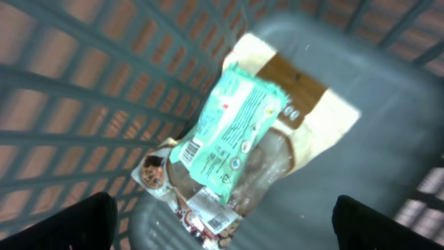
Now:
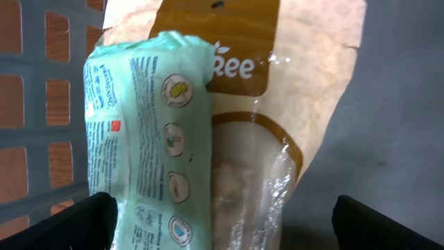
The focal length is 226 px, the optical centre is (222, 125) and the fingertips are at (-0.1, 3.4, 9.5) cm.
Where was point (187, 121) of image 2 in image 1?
[264, 125]
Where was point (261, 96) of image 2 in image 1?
[293, 130]
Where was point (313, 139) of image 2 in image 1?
[303, 161]
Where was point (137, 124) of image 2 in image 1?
[238, 112]
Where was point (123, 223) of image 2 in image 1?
[204, 149]
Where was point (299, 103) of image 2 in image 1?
[306, 142]
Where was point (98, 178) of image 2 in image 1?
[206, 123]
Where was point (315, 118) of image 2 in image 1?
[308, 153]
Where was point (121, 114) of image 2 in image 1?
[231, 103]
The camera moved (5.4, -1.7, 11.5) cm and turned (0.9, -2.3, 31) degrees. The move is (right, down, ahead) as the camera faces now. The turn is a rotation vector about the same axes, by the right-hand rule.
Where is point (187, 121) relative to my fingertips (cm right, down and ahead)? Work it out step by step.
In image 1: (264, 125)
Lens distortion: small
With the camera's turn undone = (264, 125) rotated by (-0.9, 2.3, -31) degrees = (268, 104)
Parallax in x = 268 - 187 = 81 px
Pixels from centre = 268 - 222 = 46 px
Depth = (focal length * move right - pixels from centre * move ahead) / parallax = (226 * 5.4 - 46 * 11.5) / 81 = (1220.4 - 529) / 81 = 691.4 / 81 = 8.5 cm
Right of the camera = (x - centre x) * depth / focal length = (187 - 222) * 8.5 / 226 = -1.3 cm
Down from the camera = (y - centre y) * depth / focal length = (121 - 125) * 8.5 / 226 = -0.2 cm
Offset = (right, down, depth) - fingertips = (-1.3, -0.2, 8.5) - (-0.1, 3.4, 9.5) = (-1.2, -3.6, -1.0) cm
Is that point where the fingertips would close? no
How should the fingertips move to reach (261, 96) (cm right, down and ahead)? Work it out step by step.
In image 1: (293, 130)
Lens distortion: small
With the camera's turn undone = (293, 130) rotated by (-0.9, 2.3, -31) degrees = (296, 93)
Parallax in x = 296 - 261 = 35 px
Pixels from centre = 296 - 222 = 74 px
Depth = (focal length * move right - pixels from centre * move ahead) / parallax = (226 * 5.4 - 74 * 11.5) / 35 = (1220.4 - 851) / 35 = 369.4 / 35 = 10.6 cm
Right of the camera = (x - centre x) * depth / focal length = (261 - 222) * 10.6 / 226 = 1.8 cm
Down from the camera = (y - centre y) * depth / focal length = (96 - 125) * 10.6 / 226 = -1.4 cm
Offset = (right, down, depth) - fingertips = (1.8, -1.4, 10.6) - (-0.1, 3.4, 9.5) = (1.9, -4.8, 1.1) cm
Is that point where the fingertips would close? no
